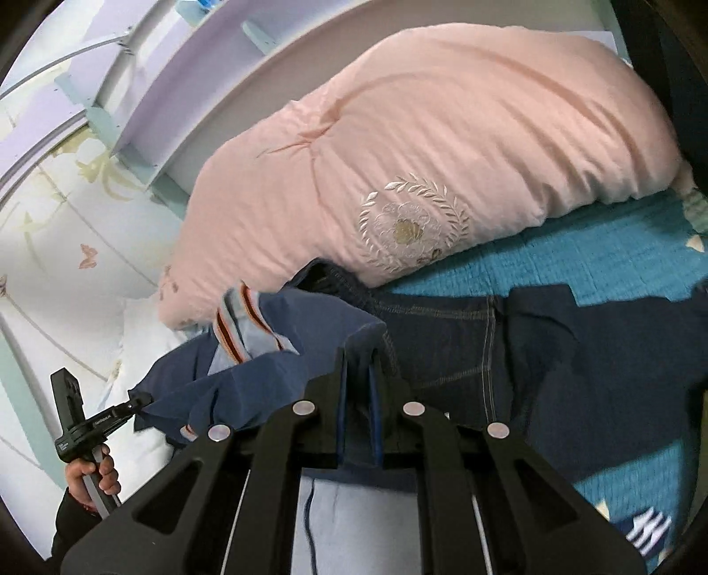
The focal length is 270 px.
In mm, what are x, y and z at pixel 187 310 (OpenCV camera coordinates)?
(-337, 45, 479)

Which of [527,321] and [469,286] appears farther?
[469,286]

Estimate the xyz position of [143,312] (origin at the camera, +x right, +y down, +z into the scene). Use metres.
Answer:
(-0.614, 0.069, 0.618)

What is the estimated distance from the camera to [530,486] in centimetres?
4.6

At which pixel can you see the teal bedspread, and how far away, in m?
[575, 261], 0.249 m

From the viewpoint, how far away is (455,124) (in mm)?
229

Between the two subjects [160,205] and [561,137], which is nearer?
[561,137]

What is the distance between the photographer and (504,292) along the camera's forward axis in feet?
0.93

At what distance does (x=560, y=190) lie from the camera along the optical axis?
8.88 inches

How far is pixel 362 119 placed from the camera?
0.945ft

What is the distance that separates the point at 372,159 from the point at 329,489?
0.37m

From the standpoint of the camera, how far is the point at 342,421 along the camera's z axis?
2.95 inches

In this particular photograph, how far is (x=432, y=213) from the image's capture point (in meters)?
0.28

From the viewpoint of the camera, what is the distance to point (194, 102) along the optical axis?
0.64m

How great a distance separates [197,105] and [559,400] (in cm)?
111.3

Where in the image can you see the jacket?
[265, 367]

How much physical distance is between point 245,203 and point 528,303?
0.40 m

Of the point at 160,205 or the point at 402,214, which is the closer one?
the point at 402,214

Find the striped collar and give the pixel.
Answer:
[230, 327]

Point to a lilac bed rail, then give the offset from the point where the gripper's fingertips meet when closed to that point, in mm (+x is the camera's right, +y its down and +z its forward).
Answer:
(186, 102), offset (-571, -665, 501)

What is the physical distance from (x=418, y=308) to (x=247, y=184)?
32.5 centimetres
